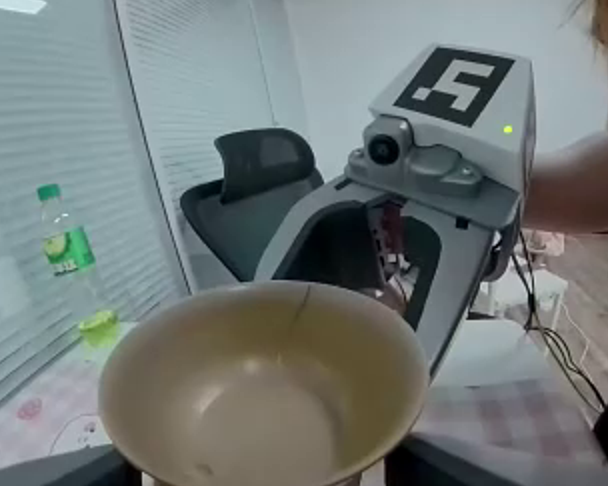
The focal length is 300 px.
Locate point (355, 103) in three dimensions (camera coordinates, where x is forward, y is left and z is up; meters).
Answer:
(2.660, -0.476, 1.274)

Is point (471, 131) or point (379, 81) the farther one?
point (379, 81)

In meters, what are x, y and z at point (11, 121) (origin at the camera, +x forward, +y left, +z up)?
(0.322, 0.435, 0.205)

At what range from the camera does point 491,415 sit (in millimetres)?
200

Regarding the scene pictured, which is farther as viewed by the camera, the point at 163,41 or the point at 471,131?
the point at 163,41

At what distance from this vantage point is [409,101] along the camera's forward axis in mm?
159

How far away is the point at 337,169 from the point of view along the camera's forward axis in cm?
281.1

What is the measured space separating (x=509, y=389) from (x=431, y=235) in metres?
0.19

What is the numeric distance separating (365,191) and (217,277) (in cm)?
72.9

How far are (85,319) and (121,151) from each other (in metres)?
0.37

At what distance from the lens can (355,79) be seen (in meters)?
2.61

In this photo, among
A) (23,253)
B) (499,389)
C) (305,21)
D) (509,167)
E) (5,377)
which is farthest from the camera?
(305,21)

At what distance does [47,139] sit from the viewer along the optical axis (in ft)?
1.27

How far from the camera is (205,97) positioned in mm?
921

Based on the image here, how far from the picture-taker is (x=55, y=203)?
1.075 feet

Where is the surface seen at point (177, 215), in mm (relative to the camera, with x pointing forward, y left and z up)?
(693, 308, 74)

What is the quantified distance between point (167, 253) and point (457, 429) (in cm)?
67.1

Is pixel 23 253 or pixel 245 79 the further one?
pixel 245 79

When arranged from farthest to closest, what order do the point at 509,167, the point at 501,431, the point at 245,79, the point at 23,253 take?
1. the point at 245,79
2. the point at 23,253
3. the point at 501,431
4. the point at 509,167

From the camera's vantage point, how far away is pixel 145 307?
0.59 meters

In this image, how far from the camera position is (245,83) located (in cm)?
127.9

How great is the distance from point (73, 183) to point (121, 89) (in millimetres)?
261

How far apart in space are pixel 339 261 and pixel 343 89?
9.314 ft
